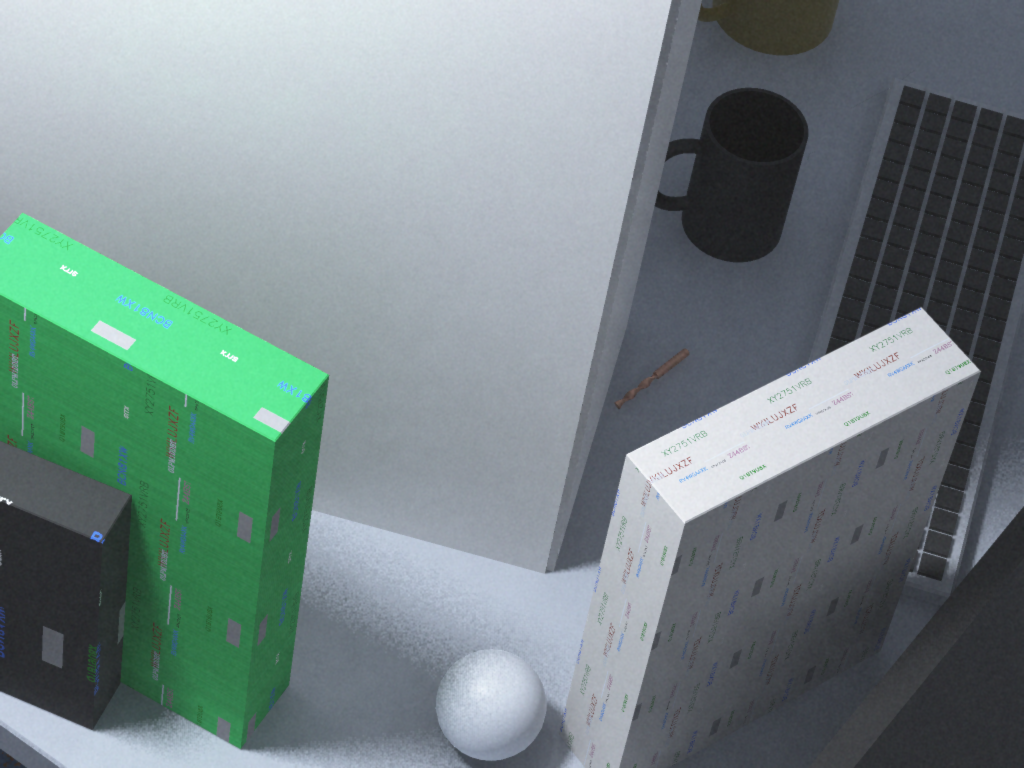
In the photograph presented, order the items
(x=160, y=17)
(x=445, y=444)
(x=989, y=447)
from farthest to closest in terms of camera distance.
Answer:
(x=989, y=447)
(x=445, y=444)
(x=160, y=17)

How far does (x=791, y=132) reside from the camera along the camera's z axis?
2.405 meters

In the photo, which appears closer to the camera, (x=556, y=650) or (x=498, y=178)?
(x=498, y=178)

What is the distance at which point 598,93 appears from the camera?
6.281 ft

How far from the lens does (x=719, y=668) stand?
82.97 inches

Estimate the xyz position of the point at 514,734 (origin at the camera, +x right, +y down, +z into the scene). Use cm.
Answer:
(0.1, 20.9, 212.0)

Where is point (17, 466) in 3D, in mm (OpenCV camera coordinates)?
(-280, 47, 2014)

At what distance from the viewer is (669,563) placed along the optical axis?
1.965 m

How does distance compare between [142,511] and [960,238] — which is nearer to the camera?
[142,511]

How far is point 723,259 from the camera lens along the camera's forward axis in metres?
2.432

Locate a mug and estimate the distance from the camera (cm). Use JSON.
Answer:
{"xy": [740, 174], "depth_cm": 236.5}

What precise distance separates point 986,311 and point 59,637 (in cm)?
70.1

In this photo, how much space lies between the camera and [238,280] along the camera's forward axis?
82.94 inches

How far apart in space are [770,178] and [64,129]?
538 millimetres

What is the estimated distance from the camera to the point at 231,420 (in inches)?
75.31

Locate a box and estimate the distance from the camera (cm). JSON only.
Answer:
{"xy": [182, 461], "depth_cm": 196.4}

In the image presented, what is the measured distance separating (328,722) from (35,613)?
20.4 cm

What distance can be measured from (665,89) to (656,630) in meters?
0.306

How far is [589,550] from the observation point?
2267 millimetres
